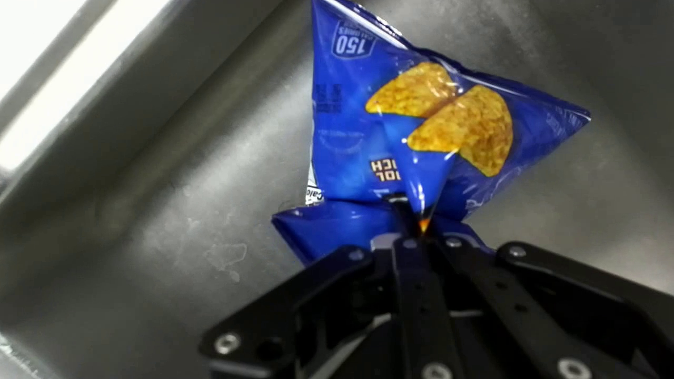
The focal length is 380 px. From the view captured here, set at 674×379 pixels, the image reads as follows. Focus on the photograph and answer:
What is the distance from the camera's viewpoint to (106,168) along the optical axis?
0.260 metres

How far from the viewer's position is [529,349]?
75 millimetres

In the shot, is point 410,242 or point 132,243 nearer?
point 410,242

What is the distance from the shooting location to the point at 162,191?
31.1cm

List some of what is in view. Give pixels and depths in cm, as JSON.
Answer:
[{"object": "blue bag", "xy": [422, 126], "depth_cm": 13.8}]

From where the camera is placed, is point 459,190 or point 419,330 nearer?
point 419,330

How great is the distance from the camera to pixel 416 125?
0.454ft

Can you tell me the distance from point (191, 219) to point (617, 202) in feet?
1.130

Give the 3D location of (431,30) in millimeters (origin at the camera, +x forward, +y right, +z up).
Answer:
(277, 66, 111)

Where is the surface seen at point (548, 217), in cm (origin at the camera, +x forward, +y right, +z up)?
(31.4, 17.0, -2.7)

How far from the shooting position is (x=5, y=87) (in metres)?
0.168

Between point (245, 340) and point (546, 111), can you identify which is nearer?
point (245, 340)

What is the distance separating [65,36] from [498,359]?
7.79 inches

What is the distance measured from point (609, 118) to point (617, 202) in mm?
72

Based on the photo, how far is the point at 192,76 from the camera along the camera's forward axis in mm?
244

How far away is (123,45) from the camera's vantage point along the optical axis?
170mm

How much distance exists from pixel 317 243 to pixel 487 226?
0.680 feet

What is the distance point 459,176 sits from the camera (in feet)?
0.460
